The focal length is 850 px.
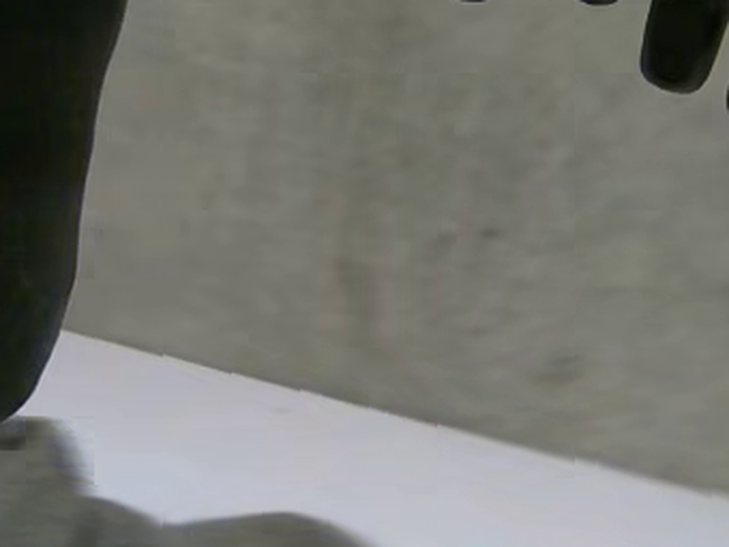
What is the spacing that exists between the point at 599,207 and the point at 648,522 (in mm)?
237

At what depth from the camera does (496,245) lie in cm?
67.0

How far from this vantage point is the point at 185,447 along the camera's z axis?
62.4 cm

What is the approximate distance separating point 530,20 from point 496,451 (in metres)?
0.335

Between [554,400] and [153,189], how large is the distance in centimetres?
39.3

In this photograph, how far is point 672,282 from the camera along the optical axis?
2.057 ft

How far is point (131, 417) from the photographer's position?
655mm

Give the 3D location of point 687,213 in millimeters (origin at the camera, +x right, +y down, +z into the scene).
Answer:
(241, -45, 616)

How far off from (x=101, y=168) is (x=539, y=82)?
39.8cm

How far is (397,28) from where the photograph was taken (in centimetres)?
67.1

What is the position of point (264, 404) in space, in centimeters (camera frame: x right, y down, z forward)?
(-8.1, 10.8, 70.3)

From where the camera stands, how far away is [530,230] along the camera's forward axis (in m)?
0.658

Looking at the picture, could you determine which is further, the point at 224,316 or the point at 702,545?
the point at 224,316

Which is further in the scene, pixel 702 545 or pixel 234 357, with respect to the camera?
pixel 234 357

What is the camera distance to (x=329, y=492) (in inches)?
23.30

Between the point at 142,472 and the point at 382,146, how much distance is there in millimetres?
309

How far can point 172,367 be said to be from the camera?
29.72 inches

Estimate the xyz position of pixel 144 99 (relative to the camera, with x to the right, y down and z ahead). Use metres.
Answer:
(-0.190, -0.150, 0.756)

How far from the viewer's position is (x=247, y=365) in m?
0.760

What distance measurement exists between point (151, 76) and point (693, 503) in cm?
56.9
